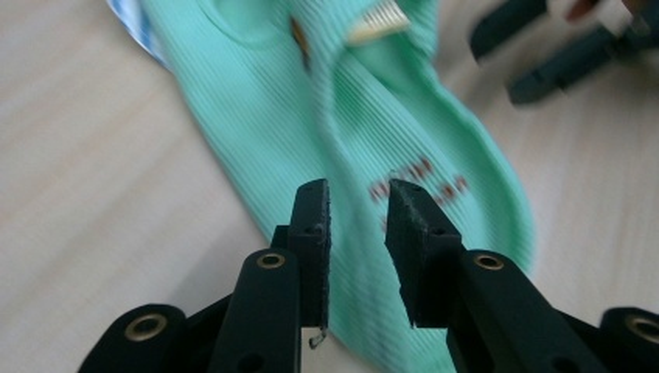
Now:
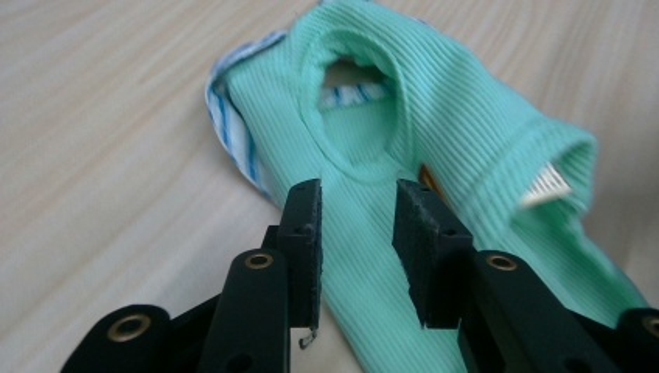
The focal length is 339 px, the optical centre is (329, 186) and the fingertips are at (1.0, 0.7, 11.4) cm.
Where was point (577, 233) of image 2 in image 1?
[433, 81]
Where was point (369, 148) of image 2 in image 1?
[255, 19]
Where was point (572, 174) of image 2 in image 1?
[417, 18]
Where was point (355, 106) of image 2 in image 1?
out of view
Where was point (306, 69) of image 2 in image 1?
out of view
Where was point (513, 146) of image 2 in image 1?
out of view
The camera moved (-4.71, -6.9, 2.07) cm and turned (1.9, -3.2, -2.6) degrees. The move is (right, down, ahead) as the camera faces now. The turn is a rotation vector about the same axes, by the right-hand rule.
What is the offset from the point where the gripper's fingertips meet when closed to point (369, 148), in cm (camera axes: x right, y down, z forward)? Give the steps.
Match in image 1: (255, 19)
Lens distortion: small
Corrected for the turn = (255, 19) rotated by (-1.9, 3.2, 2.6) degrees = (283, 32)
Shift in y = 32 − 148 = -116 px
Pixels from centre = 32 − 186 = -154 px
Depth = (focal length × move down − pixels from centre × move ahead) ÷ shift = (339 × (-6.9) − (-154) × 2.07) ÷ (-116) = (-2339.1 − (-318.78)) ÷ (-116) = -2020.32 ÷ (-116) = 17.4 cm
Right of the camera = (x − centre x) × depth ÷ focal length = (369 − 329) × 17.4 ÷ 339 = 2.1 cm
Down from the camera = (y − centre y) × depth ÷ focal length = (148 − 186) × 17.4 ÷ 339 = -2.0 cm
From the fingertips = (right, down, depth) − fingertips = (2.1, -2.0, 17.4) − (1.0, 0.7, 11.4) = (1.1, -2.7, 6.0) cm
If I closed now, would that point be between the fingertips? no
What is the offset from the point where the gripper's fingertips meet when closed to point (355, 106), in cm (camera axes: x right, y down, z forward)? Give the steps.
Match in image 1: out of view, so can't triangulate
Depth by eye ≈ 18.6 cm
Right of the camera = (x − centre x) × depth ÷ focal length = (355 − 329) × 18.6 ÷ 339 = 1.4 cm
Down from the camera = (y − centre y) × depth ÷ focal length = (106 − 186) × 18.6 ÷ 339 = -4.4 cm
From the fingertips = (right, down, depth) − fingertips = (1.4, -4.4, 18.6) − (1.0, 0.7, 11.4) = (0.4, -5.1, 7.2) cm
If I closed now, would that point be between the fingertips? no
